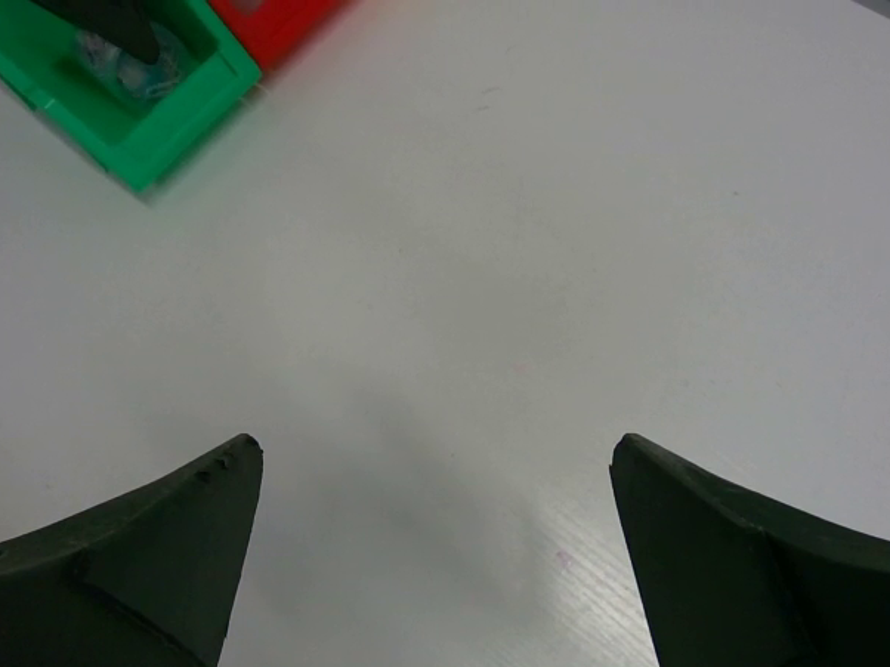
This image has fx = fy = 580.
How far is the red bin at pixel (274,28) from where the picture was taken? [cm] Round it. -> 40cm.
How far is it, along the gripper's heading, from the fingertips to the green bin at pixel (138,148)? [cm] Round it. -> Close to 27cm.
